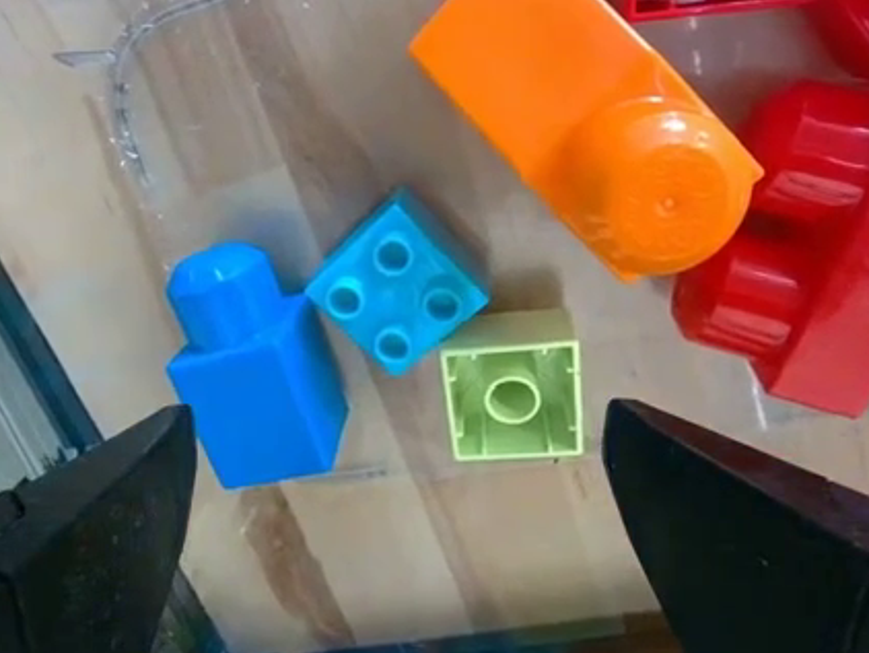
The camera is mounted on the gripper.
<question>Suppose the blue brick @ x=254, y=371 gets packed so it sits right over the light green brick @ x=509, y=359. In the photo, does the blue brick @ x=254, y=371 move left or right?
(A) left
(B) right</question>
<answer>(B)</answer>
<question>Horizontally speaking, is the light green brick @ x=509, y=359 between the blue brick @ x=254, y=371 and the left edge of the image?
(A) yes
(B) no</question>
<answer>(B)</answer>
